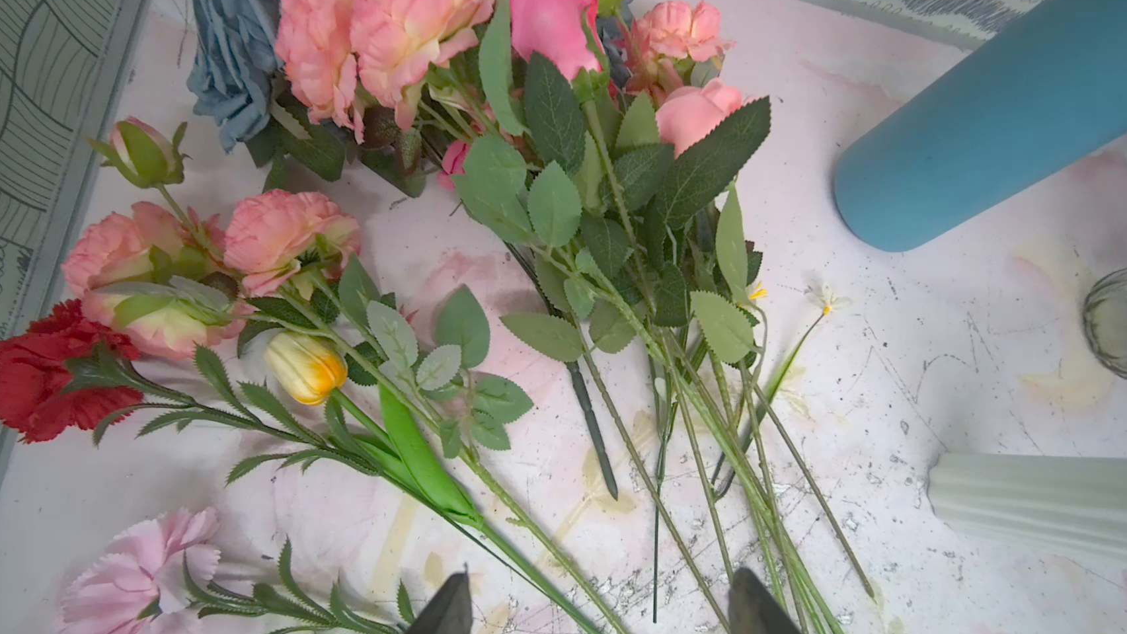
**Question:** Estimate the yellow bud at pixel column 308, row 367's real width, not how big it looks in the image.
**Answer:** approximately 1.7 inches

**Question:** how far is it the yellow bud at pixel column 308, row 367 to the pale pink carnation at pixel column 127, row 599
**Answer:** approximately 4.9 inches

